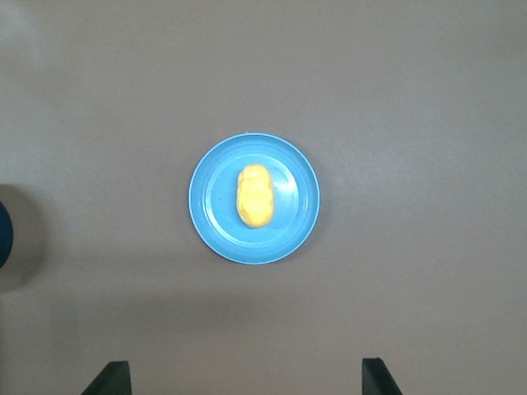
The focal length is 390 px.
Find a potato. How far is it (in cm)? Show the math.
Pixel: (253, 195)
Edges: (255, 163), (255, 227)
Size in the image = 227 - 163 = 64 px
True size ≈ 9.3 cm
Distance from the camera = focal length × true size / size in the image = 390 × 9.3 / 64 = 56.7 cm
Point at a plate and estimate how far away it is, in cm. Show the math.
Pixel: (295, 219)
Edges: (188, 199), (320, 199)
Size in the image = 320 - 188 = 132 px
True size ≈ 20.0 cm
Distance from the camera = focal length × true size / size in the image = 390 × 20.0 / 132 = 59.1 cm
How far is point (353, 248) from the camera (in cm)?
61.2
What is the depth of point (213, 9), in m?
0.601
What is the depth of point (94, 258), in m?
0.628
